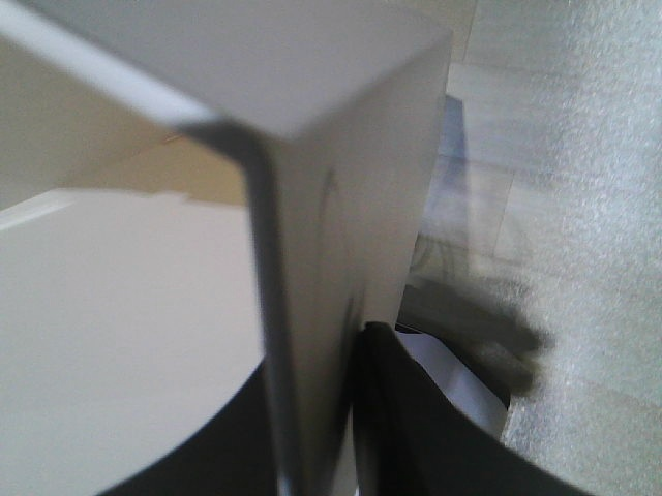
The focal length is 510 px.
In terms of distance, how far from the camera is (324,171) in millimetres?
86

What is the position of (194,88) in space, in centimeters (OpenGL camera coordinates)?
(-1.9, 2.0, -7.3)

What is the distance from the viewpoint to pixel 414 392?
8.6 centimetres

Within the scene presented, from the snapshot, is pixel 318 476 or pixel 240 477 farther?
pixel 318 476

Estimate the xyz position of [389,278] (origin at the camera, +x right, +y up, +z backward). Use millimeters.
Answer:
(23, -19, -206)

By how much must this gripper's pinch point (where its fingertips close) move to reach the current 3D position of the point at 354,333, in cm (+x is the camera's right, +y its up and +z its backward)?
(0.5, 0.4, -1.0)

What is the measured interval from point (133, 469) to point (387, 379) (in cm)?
14.4

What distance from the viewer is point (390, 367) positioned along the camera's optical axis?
0.306ft

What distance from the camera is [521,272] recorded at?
0.73 meters

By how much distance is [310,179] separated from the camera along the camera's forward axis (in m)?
0.08

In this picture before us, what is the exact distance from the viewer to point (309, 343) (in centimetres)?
9.4

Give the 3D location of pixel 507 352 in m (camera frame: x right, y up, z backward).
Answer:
(0.257, -0.181, -0.763)

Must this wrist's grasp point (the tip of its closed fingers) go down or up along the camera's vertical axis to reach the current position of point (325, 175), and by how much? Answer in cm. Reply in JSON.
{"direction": "up", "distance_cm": 4.0}

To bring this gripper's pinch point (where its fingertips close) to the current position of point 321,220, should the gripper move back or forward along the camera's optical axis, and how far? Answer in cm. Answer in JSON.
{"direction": "back", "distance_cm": 3.3}

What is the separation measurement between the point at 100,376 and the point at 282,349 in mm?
221

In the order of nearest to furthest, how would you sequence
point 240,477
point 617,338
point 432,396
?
1. point 240,477
2. point 432,396
3. point 617,338

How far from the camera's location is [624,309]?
665mm

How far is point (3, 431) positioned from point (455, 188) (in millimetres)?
634

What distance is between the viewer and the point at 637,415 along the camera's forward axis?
2.240ft

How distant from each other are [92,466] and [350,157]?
0.22 m

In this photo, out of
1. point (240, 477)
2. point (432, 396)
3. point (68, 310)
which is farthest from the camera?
point (68, 310)

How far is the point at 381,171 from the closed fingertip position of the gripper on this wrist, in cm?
5.9

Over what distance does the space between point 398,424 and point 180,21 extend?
0.09 metres

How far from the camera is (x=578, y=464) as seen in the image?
0.73 meters

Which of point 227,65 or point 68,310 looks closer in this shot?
point 227,65

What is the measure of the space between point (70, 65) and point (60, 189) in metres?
0.40

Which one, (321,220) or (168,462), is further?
(321,220)
